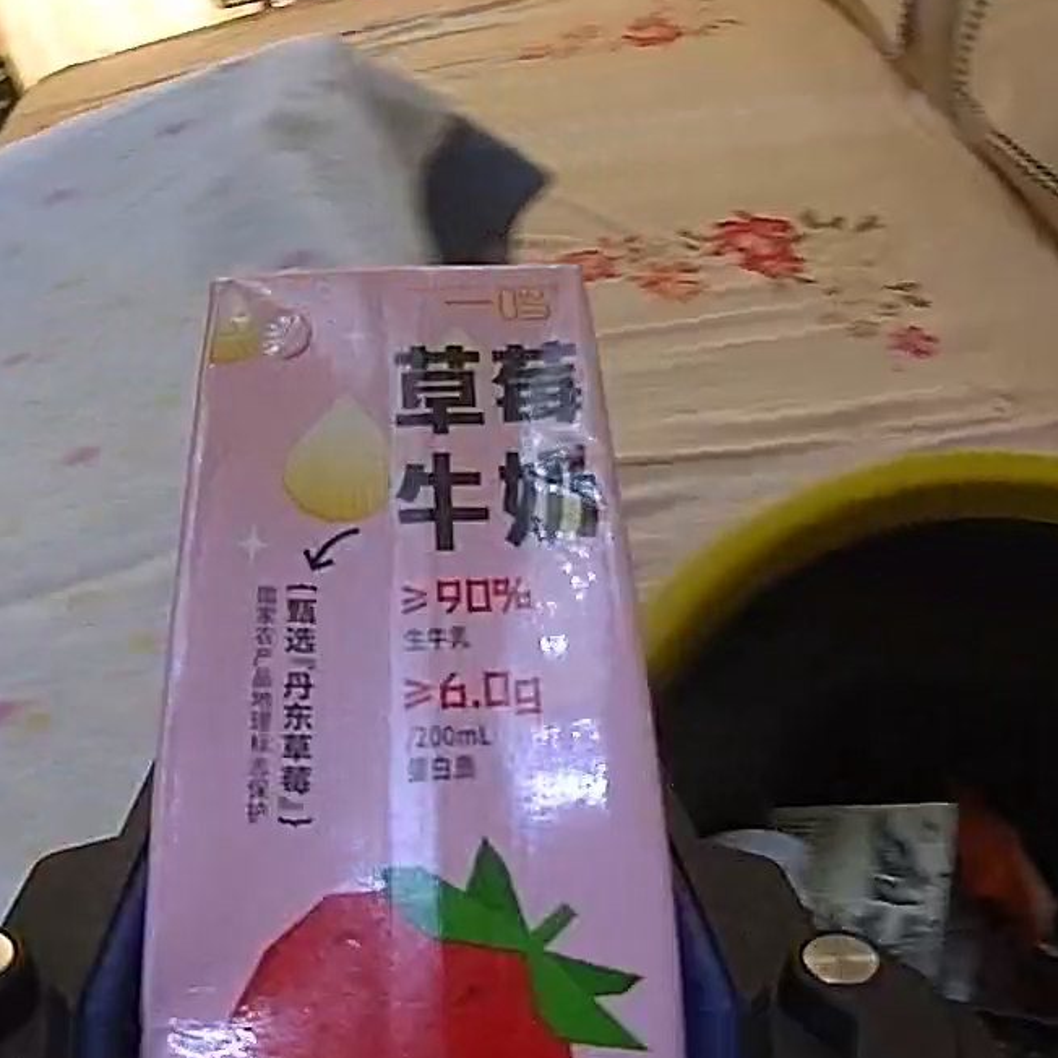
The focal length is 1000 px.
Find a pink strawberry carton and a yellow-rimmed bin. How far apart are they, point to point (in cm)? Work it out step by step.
Pink strawberry carton: pixel (409, 950), depth ≈ 8.0 cm
Yellow-rimmed bin: pixel (1049, 641), depth ≈ 25.2 cm
Offset in the image plane ≈ 19.1 cm
Depth offset = 25.2 - 8.0 = 17.2 cm
Total distance = √(offset in the image plane² + depth offset²) = √(19.1² + 17.2²) = 25.7 cm
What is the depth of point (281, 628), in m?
0.10
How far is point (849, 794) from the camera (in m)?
0.32
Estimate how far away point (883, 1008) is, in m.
0.07
